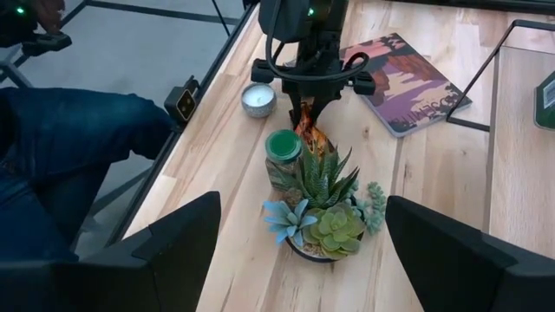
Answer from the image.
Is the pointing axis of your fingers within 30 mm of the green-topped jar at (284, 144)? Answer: Nope.
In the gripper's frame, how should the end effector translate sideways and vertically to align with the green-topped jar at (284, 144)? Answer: The gripper should go 0.005 m left and 0.049 m down.
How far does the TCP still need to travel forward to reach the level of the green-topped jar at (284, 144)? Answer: I'd say 0.232 m.
